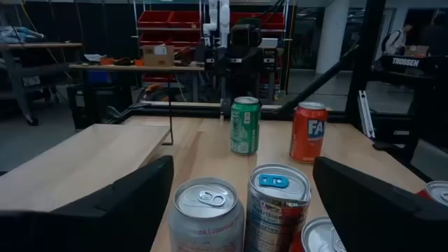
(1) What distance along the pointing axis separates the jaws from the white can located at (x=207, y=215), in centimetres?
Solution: 4.3 centimetres more.
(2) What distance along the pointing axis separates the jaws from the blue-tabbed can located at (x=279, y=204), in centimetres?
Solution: 4.8 centimetres more.
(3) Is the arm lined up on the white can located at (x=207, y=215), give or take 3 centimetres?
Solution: no
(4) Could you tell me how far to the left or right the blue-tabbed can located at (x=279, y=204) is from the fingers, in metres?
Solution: Approximately 0.031 metres right.
